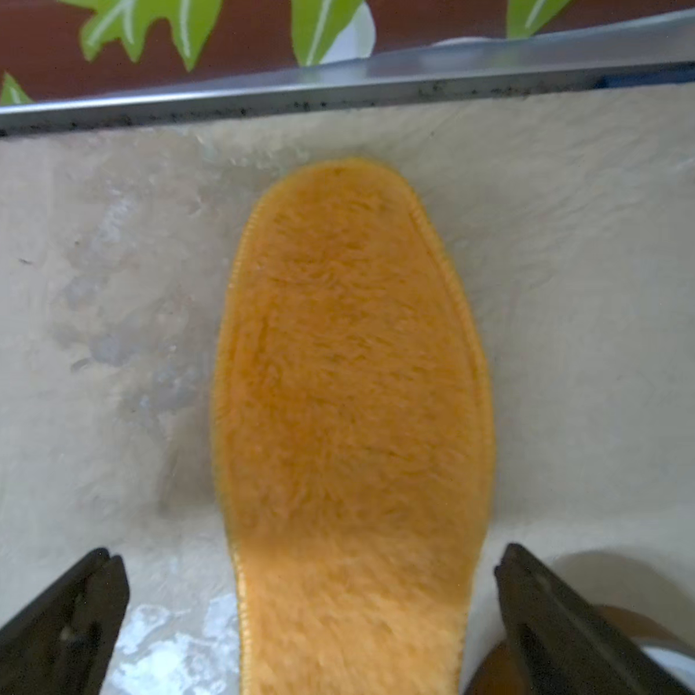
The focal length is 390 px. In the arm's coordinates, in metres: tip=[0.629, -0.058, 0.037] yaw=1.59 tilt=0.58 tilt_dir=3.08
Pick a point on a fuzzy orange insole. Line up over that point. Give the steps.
Fuzzy orange insole: at (339, 302)
Where the gripper would land: (306, 567)
Error right in the image ≈ 0.009 m
Error up in the image ≈ 0.063 m
Image right, in the arm's axes = (cos(yaw), sin(yaw)) = (cos(1.59), sin(1.59)) = (-0.019, 1.000)
Image up, in the arm's axes = (-sin(yaw), cos(yaw)) = (-1.000, -0.019)
Move = error right × image right + error up × image up = 0.009 × (-0.019, 1.000) + 0.063 × (-1.000, -0.019) = (-0.063, 0.008) m
New position = tip + move = (0.629, -0.058) + (-0.063, 0.008) = (0.566, -0.050) m
Length of the move = √((-0.063)² + 0.008²) = 0.064 m
Lined up to begin with (within 0.02 m)? 0.064 ≥ 0.02, so no
